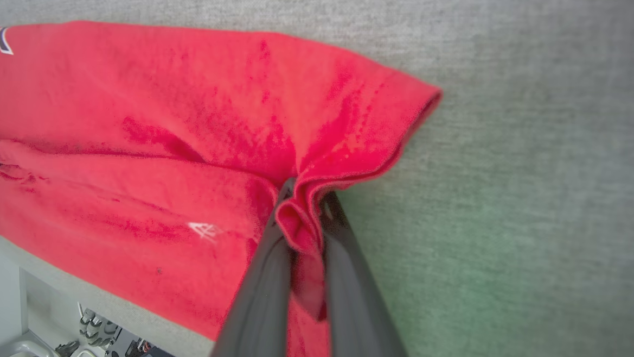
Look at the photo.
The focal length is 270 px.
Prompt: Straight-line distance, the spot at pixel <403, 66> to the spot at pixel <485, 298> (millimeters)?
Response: ~80 millimetres.

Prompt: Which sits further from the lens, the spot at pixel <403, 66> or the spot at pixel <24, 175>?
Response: The spot at pixel <24, 175>.

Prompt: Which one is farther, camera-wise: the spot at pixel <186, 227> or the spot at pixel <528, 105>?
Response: The spot at pixel <186, 227>.

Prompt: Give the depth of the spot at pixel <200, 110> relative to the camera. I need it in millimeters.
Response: ~108 millimetres.

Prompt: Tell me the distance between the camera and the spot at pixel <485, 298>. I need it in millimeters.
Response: ~89 millimetres.

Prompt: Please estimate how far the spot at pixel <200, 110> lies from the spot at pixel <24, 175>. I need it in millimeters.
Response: ~159 millimetres.

